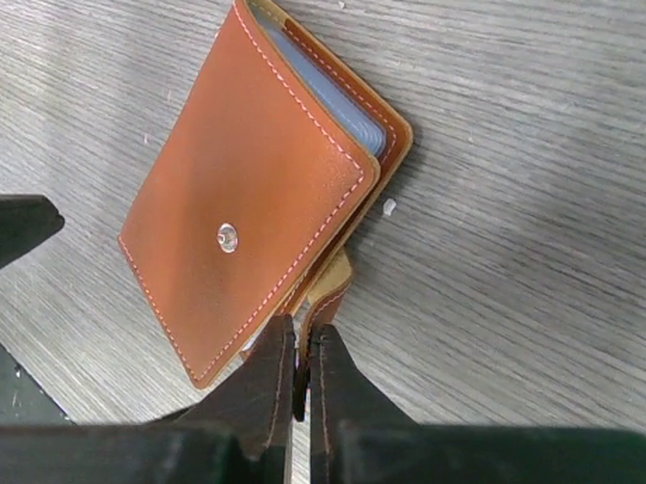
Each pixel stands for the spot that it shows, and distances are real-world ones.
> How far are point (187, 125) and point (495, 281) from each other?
Roughly 10.5 centimetres
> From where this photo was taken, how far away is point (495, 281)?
Roughly 14.2 centimetres
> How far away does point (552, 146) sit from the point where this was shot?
Roughly 12.9 centimetres
